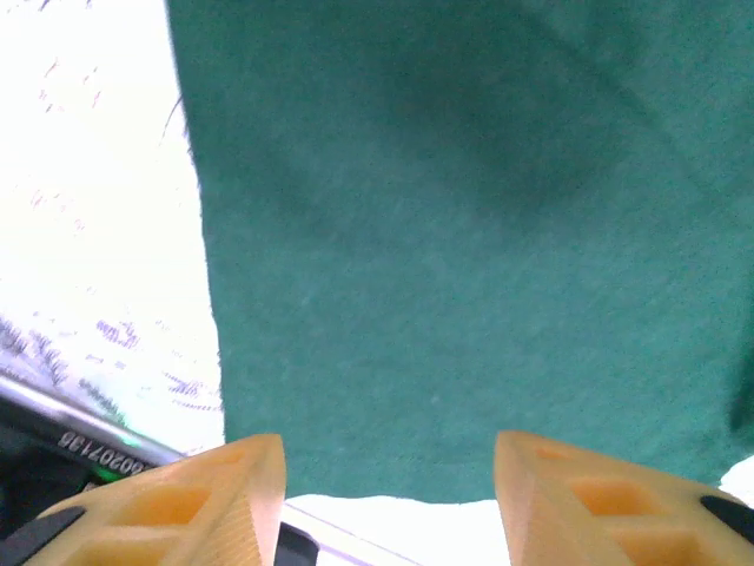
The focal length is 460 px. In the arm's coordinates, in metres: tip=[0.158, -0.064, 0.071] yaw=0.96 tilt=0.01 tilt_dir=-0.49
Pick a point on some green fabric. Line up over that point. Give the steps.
Green fabric: at (480, 206)
Where the gripper would land: (387, 304)
Error right in the picture ≈ 0.027 m
Error up in the picture ≈ 0.033 m
Picture right, in the arm's axes = (cos(yaw), sin(yaw)) = (cos(0.96), sin(0.96)) = (0.574, 0.819)
Picture up, in the arm's axes = (-sin(yaw), cos(yaw)) = (-0.819, 0.574)
Move = error right * picture right + error up * picture up = 0.027 * (0.574, 0.819) + 0.033 * (-0.819, 0.574) = (-0.012, 0.041) m
Target = tip + move = (0.158, -0.064) + (-0.012, 0.041) = (0.146, -0.023) m
Distance to move = sqrt((-0.012)^2 + 0.041^2) = 0.043 m
Lined up before the move (within 0.02 m)? 0.043 >= 0.02, so no
